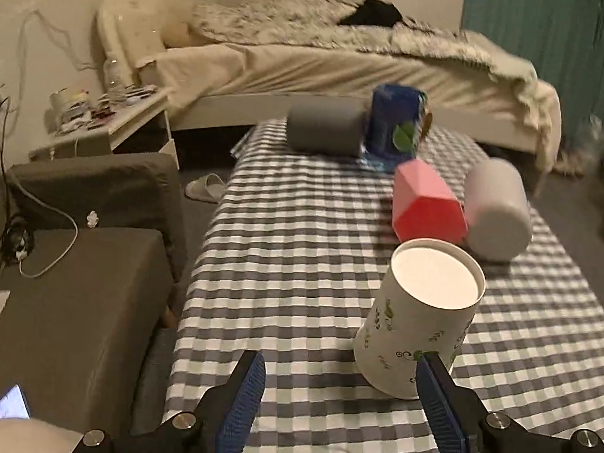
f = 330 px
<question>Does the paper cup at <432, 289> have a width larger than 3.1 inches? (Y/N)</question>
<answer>N</answer>
